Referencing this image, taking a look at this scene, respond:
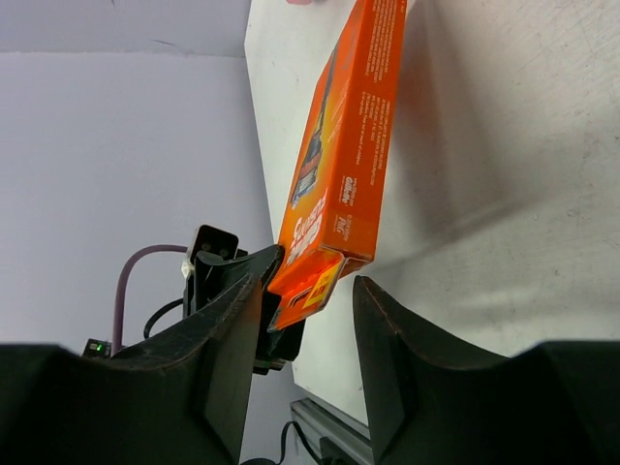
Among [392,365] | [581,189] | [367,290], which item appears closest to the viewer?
[392,365]

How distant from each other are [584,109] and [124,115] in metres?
0.790

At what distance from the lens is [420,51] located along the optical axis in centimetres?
24.0

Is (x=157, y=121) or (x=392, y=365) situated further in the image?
(x=157, y=121)

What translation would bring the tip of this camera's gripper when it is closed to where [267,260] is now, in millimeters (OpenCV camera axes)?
(-22, -1, 89)

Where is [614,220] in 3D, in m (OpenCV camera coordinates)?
(0.113, -0.004, 0.139)

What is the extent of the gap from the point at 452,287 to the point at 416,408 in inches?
7.18

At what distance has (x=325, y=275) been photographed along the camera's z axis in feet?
0.537

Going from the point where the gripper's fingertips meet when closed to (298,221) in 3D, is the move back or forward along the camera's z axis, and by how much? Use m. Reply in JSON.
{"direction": "forward", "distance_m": 0.061}

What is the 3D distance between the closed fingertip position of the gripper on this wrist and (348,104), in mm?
86

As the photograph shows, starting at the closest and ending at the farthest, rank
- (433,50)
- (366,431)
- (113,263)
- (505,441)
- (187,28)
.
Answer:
(505,441)
(433,50)
(366,431)
(113,263)
(187,28)

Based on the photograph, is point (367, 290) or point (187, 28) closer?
point (367, 290)

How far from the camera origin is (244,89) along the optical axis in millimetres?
842

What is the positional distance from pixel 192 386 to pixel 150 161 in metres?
0.757

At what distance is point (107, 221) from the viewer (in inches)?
27.54

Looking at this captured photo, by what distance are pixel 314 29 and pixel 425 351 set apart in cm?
42.4

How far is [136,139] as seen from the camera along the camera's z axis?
2.457 ft

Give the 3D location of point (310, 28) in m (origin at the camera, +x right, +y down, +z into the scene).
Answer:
(0.003, -0.229, 0.429)

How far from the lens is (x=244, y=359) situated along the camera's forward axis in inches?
4.61

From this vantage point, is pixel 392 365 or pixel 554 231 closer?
pixel 392 365

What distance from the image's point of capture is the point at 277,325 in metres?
0.212

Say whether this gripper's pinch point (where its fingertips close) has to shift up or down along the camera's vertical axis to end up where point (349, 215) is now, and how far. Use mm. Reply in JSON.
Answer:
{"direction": "up", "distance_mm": 25}

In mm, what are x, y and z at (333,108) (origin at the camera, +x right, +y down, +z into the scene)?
(14, -64, 201)

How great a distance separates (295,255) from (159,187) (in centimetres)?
62.6

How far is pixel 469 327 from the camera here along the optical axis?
0.726ft

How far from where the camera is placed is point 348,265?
0.165 m

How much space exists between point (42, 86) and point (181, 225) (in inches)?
14.74
